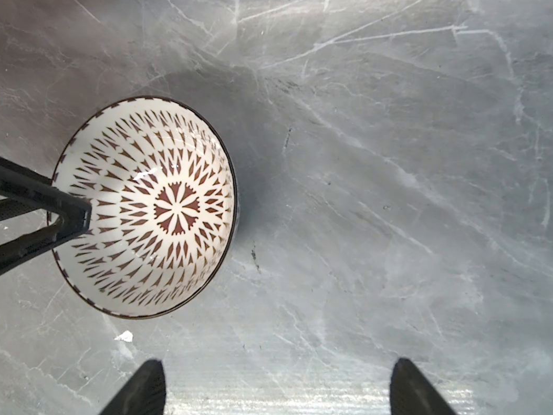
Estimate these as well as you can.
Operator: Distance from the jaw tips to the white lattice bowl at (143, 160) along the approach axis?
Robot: 0.153 metres.
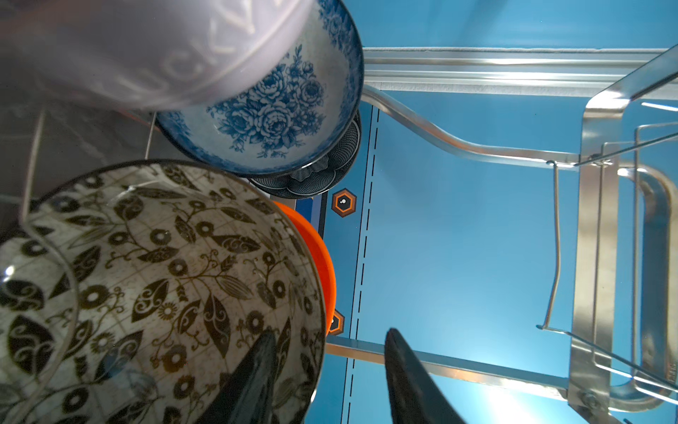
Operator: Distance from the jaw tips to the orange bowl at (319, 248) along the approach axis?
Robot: 0.064 metres.
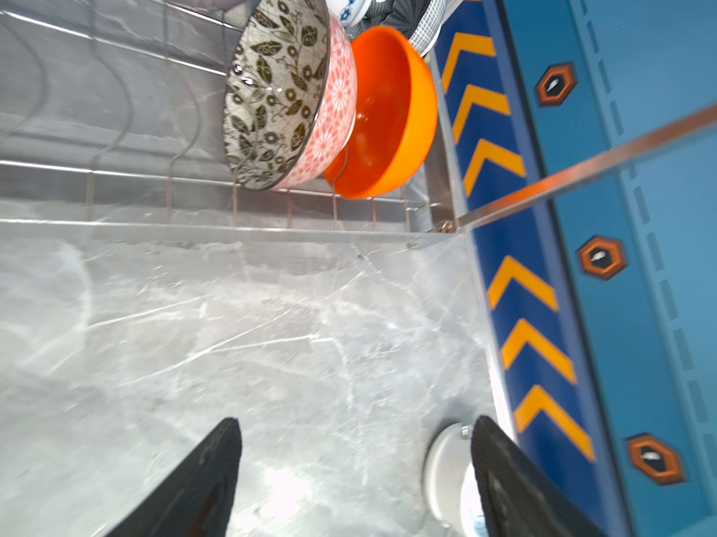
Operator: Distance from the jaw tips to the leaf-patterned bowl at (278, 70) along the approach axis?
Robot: 0.202 metres.
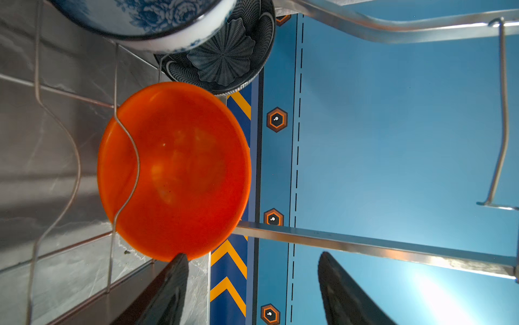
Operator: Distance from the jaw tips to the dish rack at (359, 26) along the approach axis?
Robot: 0.159 metres.
